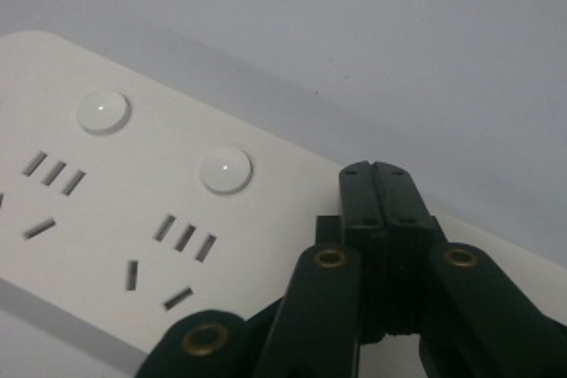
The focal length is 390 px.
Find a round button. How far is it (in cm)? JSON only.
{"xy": [104, 113], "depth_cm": 11.3}
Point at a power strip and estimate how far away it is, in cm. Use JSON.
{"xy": [138, 205], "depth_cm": 10.6}
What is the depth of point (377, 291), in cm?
7.6
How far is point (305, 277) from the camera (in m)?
0.067
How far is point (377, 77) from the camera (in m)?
0.166
